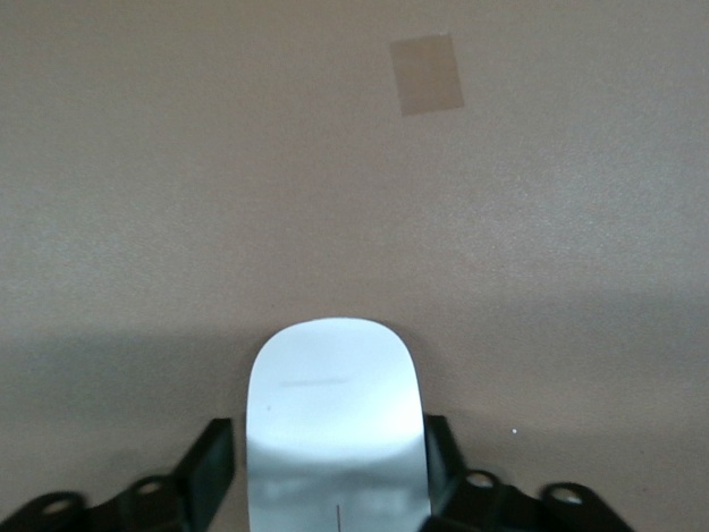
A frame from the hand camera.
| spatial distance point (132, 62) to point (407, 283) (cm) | 13.5 |
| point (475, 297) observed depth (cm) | 16.1 |
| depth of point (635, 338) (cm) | 15.9 |
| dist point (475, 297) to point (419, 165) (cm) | 5.3 |
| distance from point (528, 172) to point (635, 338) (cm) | 7.2 |
